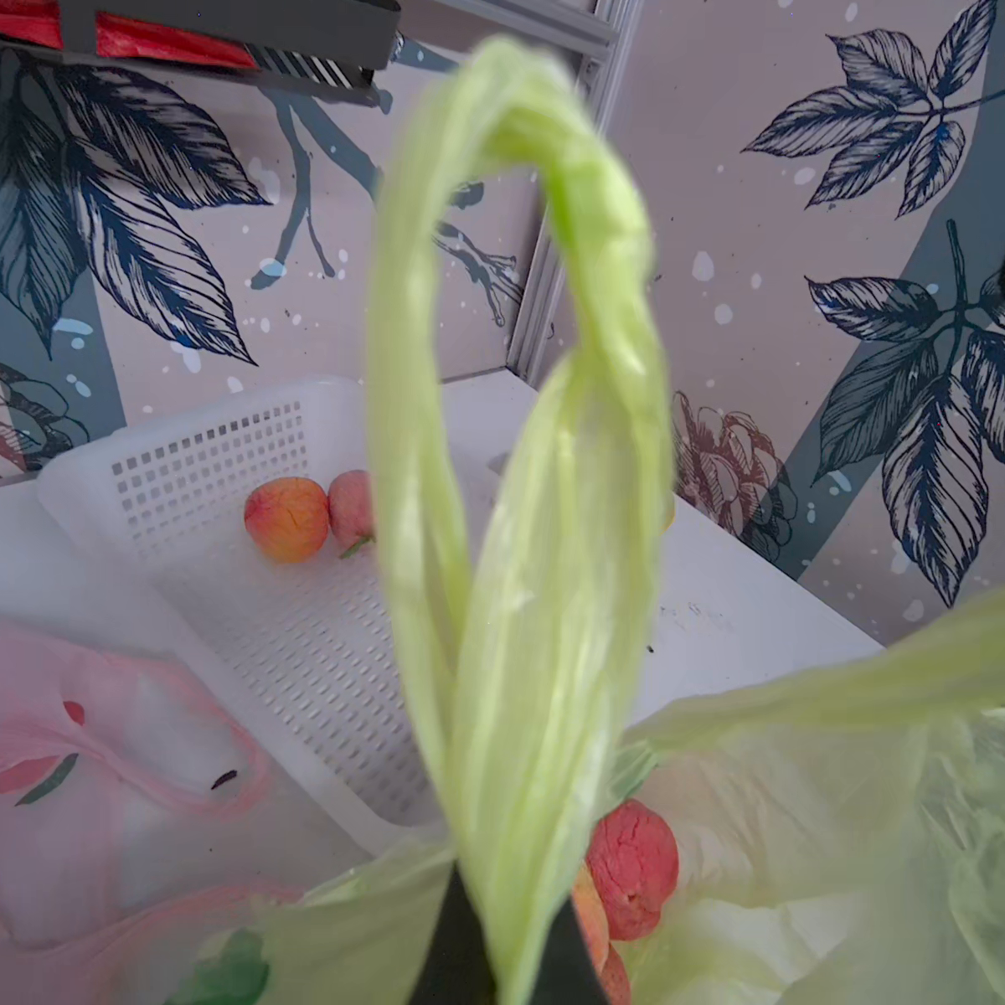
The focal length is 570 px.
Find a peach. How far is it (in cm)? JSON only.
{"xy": [283, 514], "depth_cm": 44.8}
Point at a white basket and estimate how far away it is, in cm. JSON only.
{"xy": [283, 633], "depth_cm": 43.4}
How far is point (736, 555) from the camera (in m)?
0.670
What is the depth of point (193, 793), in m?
0.340
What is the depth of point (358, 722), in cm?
39.5
